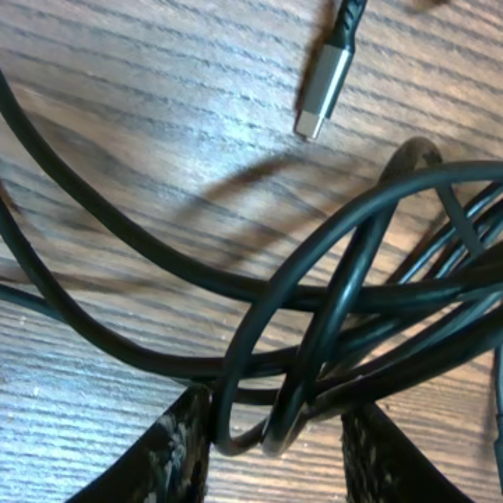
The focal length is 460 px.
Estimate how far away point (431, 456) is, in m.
0.19
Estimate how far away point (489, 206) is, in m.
0.17
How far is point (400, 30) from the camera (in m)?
0.15
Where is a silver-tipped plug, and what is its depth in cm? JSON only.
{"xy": [333, 63], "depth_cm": 14.5}
